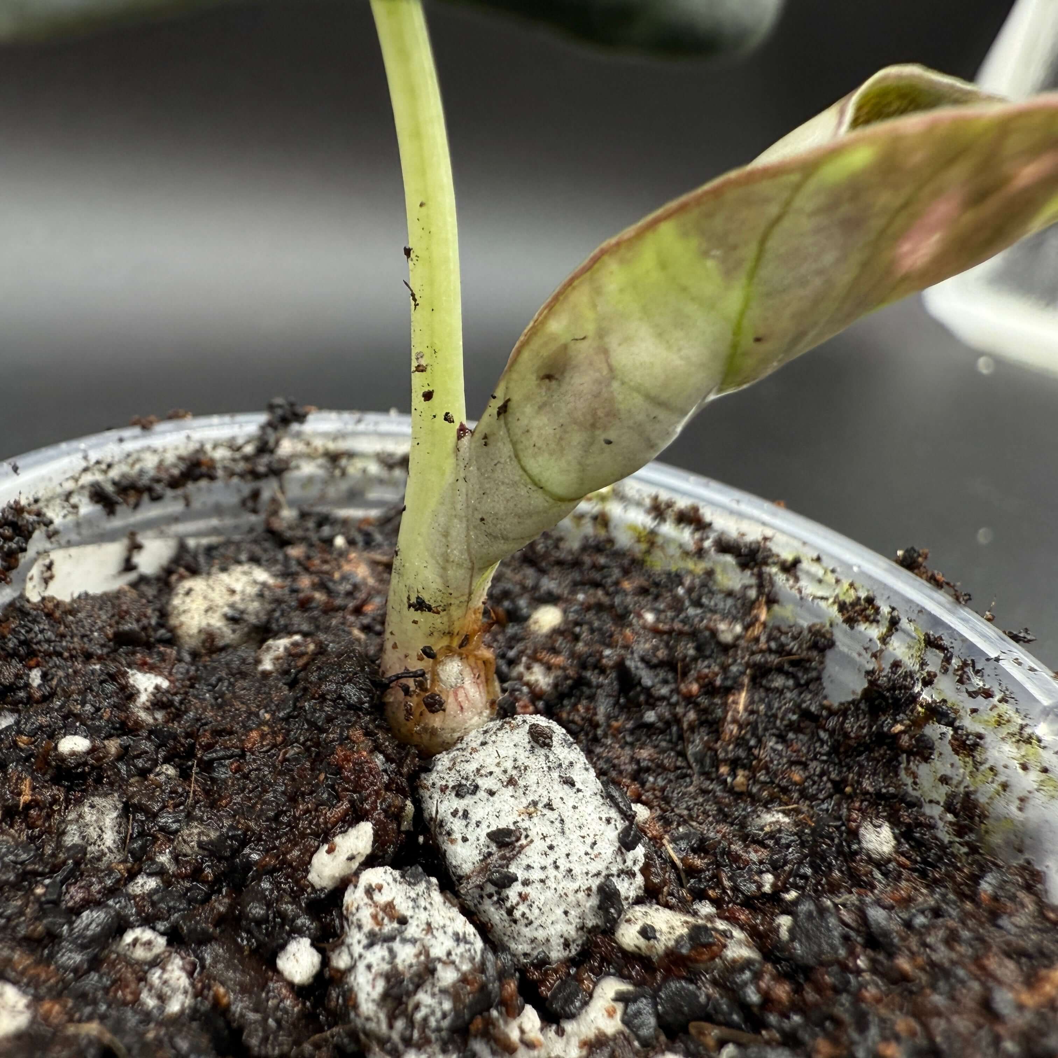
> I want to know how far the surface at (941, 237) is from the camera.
2.2 in
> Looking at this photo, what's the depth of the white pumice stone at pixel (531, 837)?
2.7 in
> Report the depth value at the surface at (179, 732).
3.0 in
